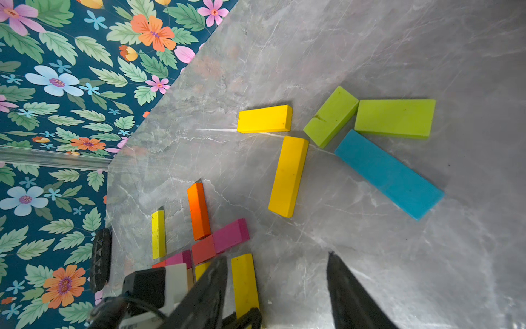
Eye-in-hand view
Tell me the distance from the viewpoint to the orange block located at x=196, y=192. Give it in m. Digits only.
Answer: 0.330
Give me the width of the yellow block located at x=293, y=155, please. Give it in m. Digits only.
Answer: 0.031
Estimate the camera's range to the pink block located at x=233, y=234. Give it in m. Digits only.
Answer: 0.263
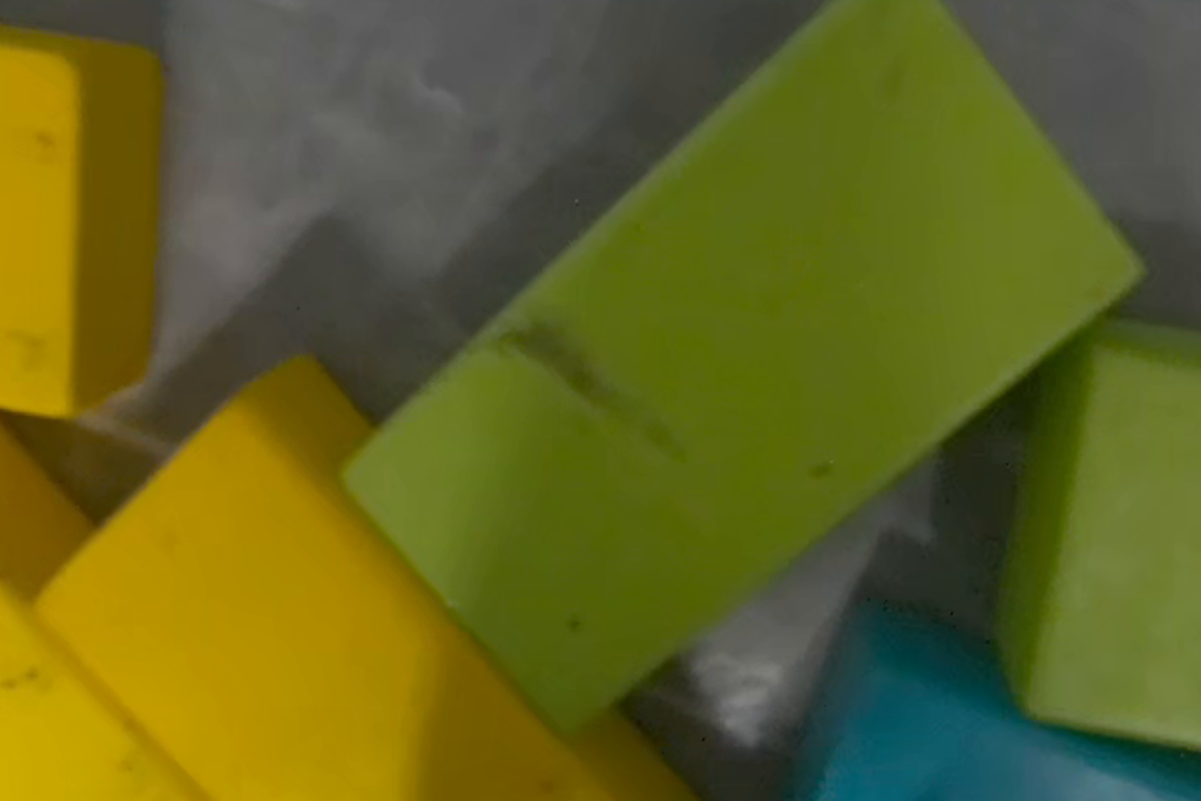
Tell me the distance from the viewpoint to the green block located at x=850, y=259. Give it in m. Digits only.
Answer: 0.090
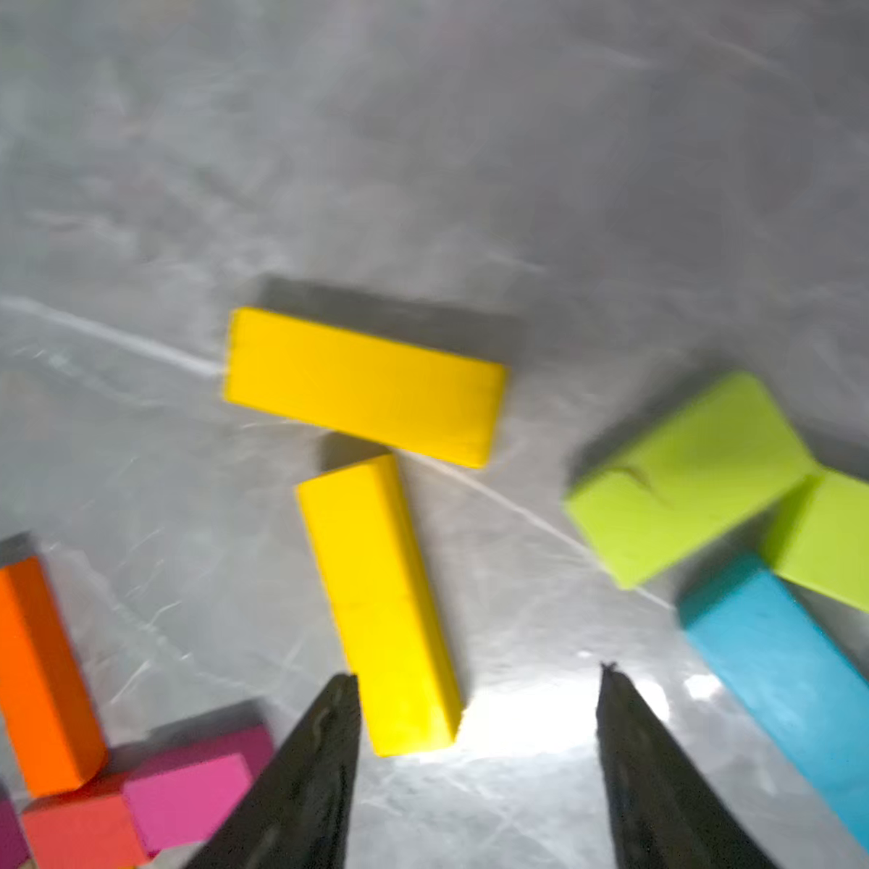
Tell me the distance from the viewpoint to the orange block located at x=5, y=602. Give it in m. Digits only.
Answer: 0.198
